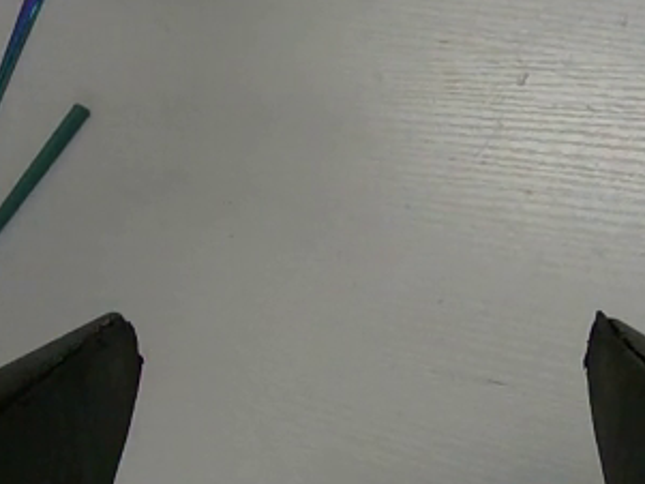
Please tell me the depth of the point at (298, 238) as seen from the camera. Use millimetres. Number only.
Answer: 387
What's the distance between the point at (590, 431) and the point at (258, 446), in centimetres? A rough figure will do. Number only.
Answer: 15
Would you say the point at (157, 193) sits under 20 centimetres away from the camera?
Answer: no
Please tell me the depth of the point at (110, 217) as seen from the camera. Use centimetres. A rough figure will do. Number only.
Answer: 43
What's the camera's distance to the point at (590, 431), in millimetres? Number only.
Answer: 329
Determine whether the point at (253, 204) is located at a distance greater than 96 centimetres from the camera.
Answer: no
